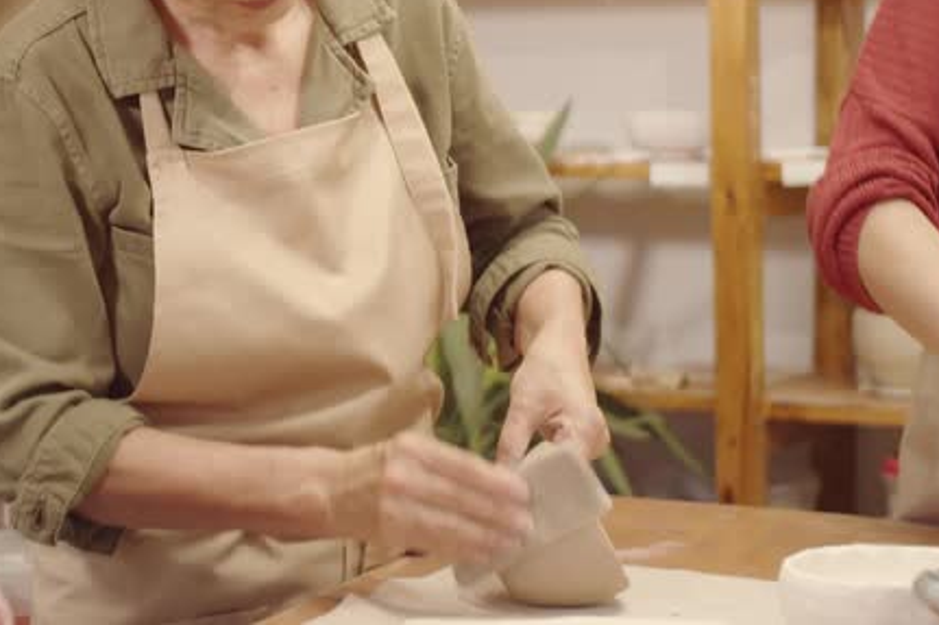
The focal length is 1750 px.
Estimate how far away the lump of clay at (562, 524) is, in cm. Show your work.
Endpoints: (561, 444), (561, 607)
True size ≈ 12.9 cm
Size in pixels = 607 − 444 = 163 px
Distance from the camera = focal length × true size ÷ size in pixels = 1750 × 12.9 ÷ 163 = 138.5 cm
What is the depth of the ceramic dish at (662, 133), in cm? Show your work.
Endpoints: (628, 133), (707, 133)
True size ≈ 15.9 cm
Size in pixels = 707 − 628 = 79 px
Distance from the camera = focal length × true size ÷ size in pixels = 1750 × 15.9 ÷ 79 = 352.2 cm
